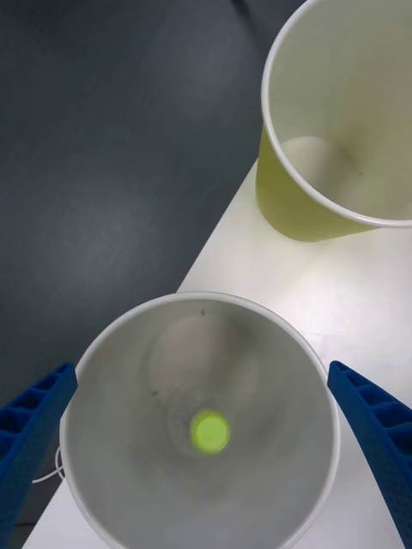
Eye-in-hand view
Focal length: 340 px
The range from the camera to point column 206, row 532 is 0.28m.
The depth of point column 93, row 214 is 1.28m.
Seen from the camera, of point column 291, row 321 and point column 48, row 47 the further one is point column 48, row 47.
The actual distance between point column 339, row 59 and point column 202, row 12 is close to 1.27m.
